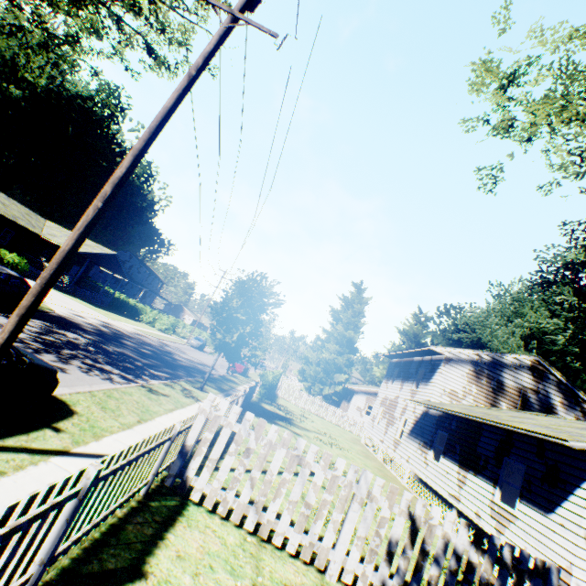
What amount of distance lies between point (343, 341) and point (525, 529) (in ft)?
126

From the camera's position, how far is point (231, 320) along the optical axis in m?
15.3

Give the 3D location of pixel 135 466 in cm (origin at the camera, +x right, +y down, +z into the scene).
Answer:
(-236, 259, 438)

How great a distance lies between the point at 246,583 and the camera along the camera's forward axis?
4.38 meters

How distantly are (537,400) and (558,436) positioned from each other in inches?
510

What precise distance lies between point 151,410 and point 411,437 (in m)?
15.7

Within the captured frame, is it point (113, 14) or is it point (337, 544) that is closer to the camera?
point (337, 544)

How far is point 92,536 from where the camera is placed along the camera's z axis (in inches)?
155

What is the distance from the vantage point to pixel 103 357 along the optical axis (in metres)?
13.2

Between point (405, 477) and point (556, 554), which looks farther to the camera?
point (405, 477)

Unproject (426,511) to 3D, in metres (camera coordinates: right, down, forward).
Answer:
(6.14, 10.06, 13.50)

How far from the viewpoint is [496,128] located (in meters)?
18.5

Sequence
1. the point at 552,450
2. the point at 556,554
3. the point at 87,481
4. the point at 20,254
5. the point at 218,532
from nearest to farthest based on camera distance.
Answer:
the point at 87,481 → the point at 218,532 → the point at 556,554 → the point at 552,450 → the point at 20,254

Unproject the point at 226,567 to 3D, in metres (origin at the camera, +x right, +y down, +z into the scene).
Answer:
(-1.02, 4.22, 4.51)

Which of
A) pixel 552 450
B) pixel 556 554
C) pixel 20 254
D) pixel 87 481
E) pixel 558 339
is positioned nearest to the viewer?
pixel 87 481

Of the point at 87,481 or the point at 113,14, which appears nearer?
the point at 87,481

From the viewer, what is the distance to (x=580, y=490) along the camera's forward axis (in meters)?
8.10

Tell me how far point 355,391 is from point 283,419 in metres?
23.4

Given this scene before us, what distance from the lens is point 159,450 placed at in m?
5.25

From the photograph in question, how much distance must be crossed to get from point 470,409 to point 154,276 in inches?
2670

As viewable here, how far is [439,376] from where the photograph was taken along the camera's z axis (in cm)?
1831

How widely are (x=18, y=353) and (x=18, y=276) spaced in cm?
1155

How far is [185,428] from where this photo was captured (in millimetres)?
6117
